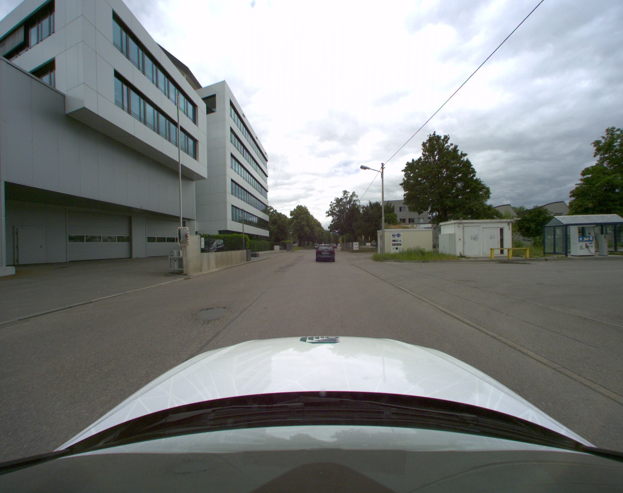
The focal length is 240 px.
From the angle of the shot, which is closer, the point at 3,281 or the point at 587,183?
the point at 3,281

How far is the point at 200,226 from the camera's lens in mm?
32445

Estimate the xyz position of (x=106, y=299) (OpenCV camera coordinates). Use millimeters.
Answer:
(-5864, 1500, 7032)

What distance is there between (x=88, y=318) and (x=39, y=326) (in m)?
0.70

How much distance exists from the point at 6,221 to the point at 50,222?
22.2 ft

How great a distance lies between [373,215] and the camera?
40.9 meters

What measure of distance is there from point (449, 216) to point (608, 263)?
14.8m

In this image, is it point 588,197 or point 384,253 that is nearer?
point 384,253

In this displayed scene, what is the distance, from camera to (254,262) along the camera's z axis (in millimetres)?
22553

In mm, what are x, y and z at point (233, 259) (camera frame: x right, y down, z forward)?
(-6116, 973, 19006)

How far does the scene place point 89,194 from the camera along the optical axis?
14427mm

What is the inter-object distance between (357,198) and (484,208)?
118 ft

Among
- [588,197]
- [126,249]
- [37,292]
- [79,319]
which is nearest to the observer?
[79,319]

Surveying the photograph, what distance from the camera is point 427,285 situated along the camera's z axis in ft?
28.5

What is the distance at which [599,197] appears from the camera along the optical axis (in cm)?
2758

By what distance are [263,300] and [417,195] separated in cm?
2654

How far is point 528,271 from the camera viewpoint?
11.9 meters

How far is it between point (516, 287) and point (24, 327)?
12.4 meters

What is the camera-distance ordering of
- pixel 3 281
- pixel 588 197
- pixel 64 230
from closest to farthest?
1. pixel 3 281
2. pixel 64 230
3. pixel 588 197

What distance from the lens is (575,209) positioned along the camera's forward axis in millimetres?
29621

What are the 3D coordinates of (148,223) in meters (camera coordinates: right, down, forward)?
(-14.84, -2.10, 22.19)

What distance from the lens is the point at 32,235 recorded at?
15305 millimetres

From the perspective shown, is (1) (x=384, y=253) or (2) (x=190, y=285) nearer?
(2) (x=190, y=285)
